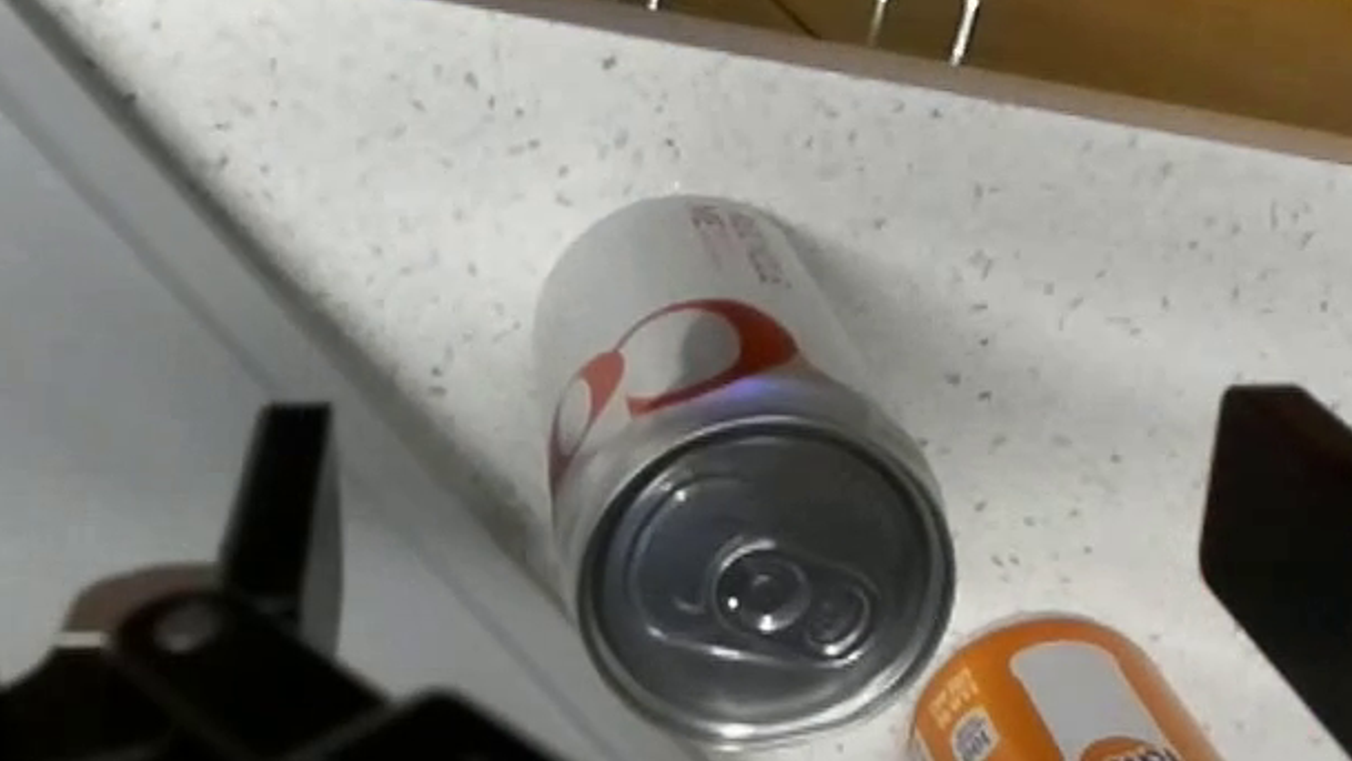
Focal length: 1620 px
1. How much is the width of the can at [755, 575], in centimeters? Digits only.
5.0
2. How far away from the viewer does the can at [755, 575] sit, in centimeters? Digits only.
23.0
